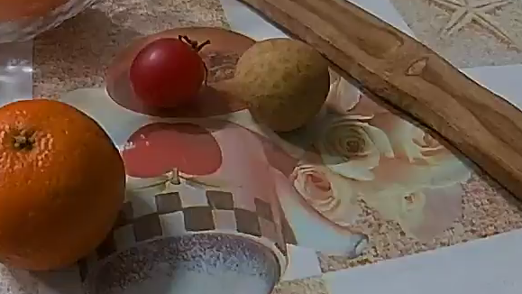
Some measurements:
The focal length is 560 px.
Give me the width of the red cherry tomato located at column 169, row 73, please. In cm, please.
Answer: 2.1
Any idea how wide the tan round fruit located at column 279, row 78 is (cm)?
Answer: 2.5
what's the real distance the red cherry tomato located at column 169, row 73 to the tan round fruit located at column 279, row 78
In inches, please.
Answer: 1.2
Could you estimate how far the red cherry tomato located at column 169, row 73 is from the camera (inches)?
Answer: 5.8
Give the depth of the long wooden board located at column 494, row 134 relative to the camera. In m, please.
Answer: 0.139
